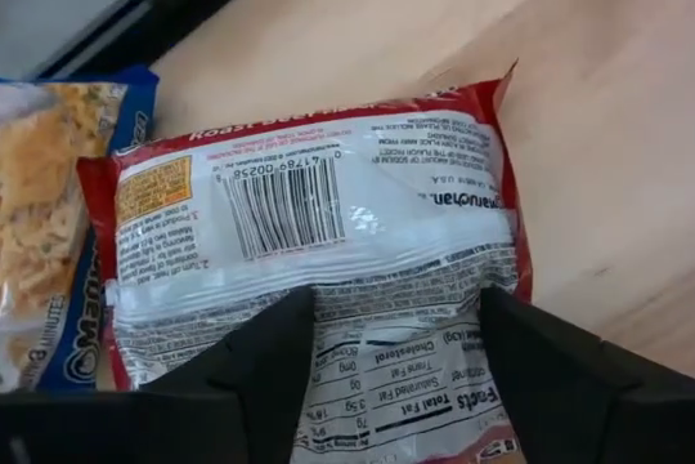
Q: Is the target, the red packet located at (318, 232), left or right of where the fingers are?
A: left
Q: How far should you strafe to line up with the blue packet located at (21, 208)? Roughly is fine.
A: left: 13 centimeters
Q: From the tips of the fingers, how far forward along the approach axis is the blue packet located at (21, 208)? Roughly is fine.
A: 4 centimeters
